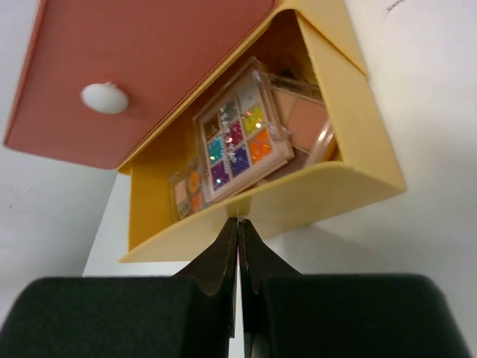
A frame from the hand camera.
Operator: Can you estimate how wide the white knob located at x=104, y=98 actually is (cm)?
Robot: about 2.6 cm
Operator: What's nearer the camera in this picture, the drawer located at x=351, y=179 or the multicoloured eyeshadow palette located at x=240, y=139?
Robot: the drawer
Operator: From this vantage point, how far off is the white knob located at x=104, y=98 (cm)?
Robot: about 15.8 cm
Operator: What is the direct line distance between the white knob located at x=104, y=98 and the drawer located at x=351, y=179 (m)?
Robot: about 0.133 m
